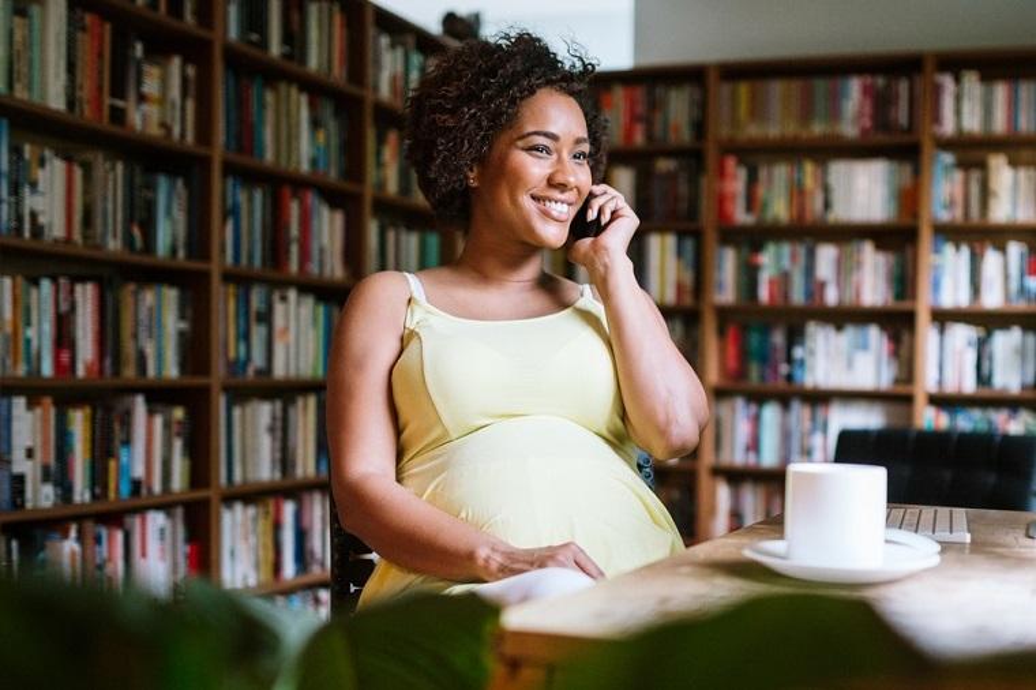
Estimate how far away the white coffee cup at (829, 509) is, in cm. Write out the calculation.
Endpoints: (835, 462), (835, 567)
Physical span ≈ 8.3 cm
Apparent span = 567 - 462 = 105 px
Focal length ≈ 1240 px
Depth = focal length * physical span / apparent span = 1240 * 8.3 / 105 = 98.0 cm
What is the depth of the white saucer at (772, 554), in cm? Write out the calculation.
Endpoints: (752, 560), (938, 544)
Physical span ≈ 14.7 cm
Apparent span = sqrt((938 - 752)^2 + (560 - 544)^2) = 187 px
Depth = focal length * physical span / apparent span = 1240 * 14.7 / 187 = 97.5 cm
